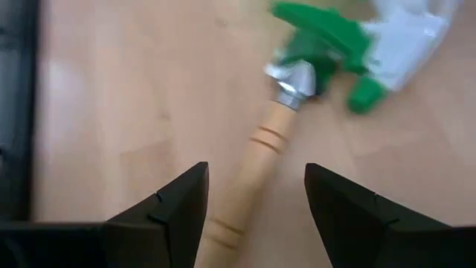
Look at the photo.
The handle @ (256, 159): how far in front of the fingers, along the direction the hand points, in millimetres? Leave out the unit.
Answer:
19
